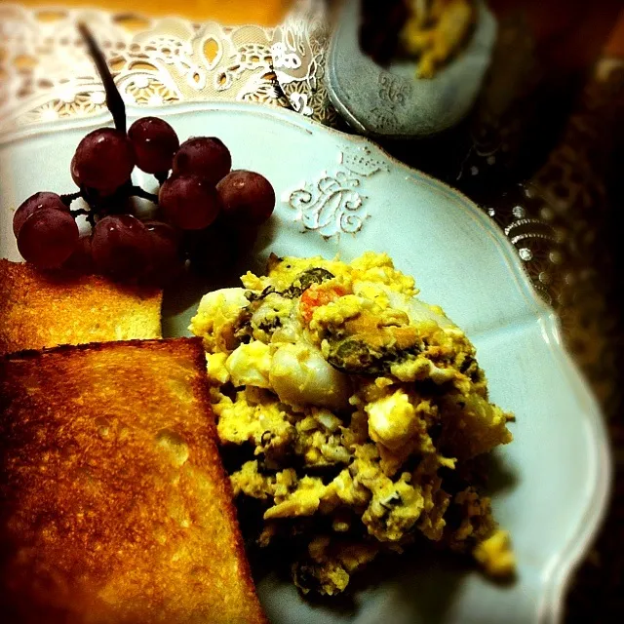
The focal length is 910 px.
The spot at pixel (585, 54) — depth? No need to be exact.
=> about 20cm
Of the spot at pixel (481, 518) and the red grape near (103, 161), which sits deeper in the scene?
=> the red grape near (103, 161)
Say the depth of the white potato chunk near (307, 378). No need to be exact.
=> about 29cm
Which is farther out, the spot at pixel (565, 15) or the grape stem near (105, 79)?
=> the grape stem near (105, 79)
